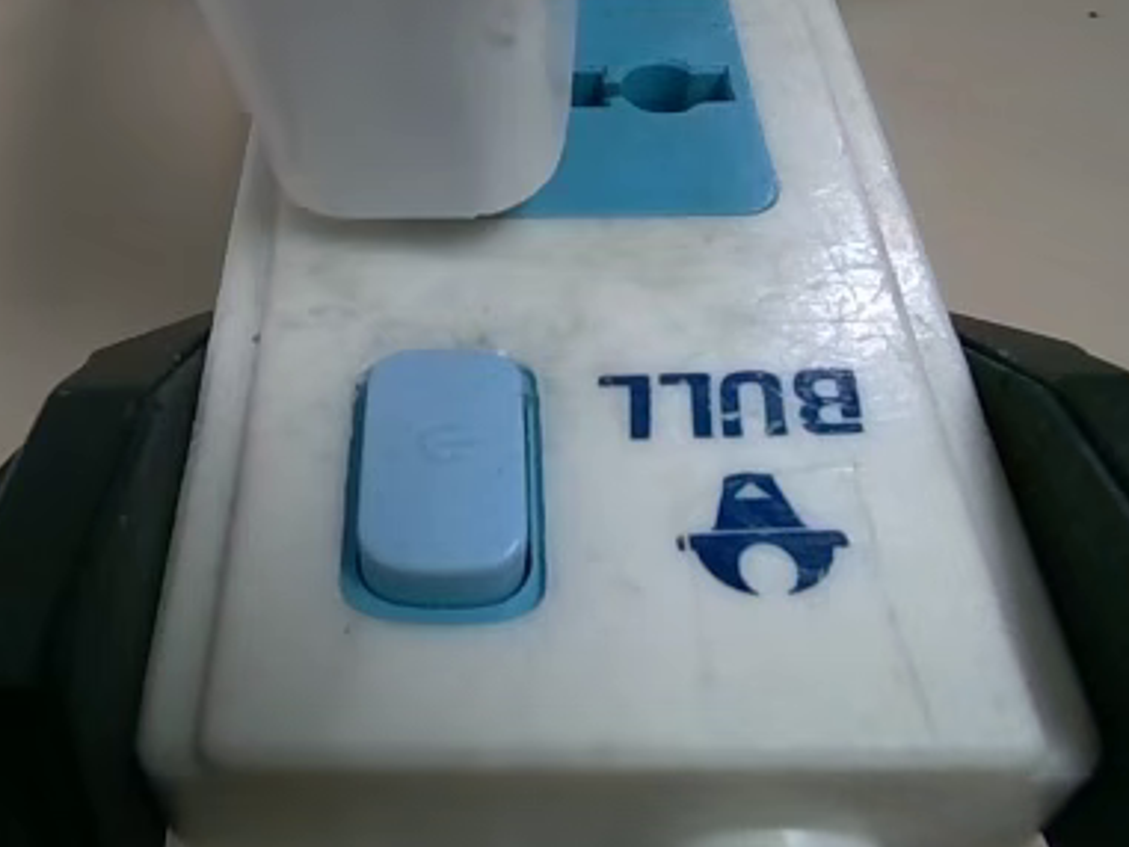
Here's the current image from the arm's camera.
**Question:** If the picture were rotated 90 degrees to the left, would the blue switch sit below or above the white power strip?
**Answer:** below

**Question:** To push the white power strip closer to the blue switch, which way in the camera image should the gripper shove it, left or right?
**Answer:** left

